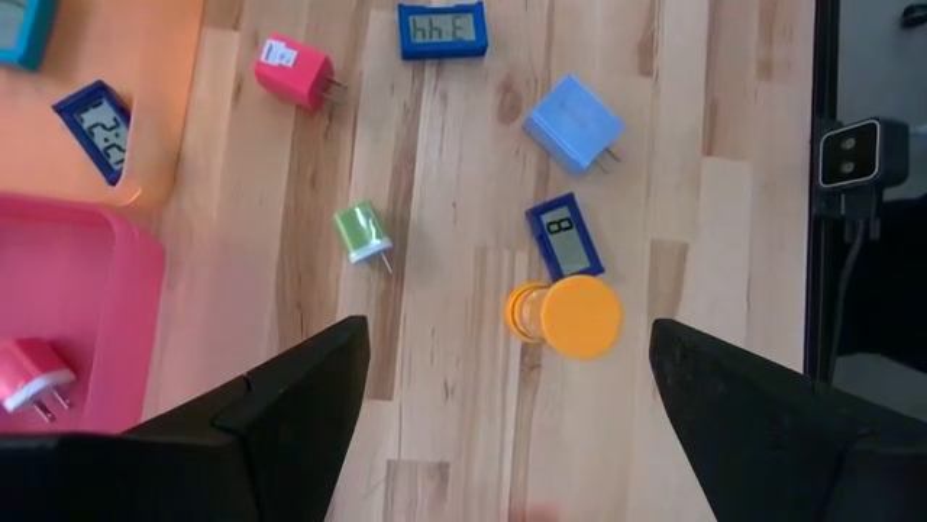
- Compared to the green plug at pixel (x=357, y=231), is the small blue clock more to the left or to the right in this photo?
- right
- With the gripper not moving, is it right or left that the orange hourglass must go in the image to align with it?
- left
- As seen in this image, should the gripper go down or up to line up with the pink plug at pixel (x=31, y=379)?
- down
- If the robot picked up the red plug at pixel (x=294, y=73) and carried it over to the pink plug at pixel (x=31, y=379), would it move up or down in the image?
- down
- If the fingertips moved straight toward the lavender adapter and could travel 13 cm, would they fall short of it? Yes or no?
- yes
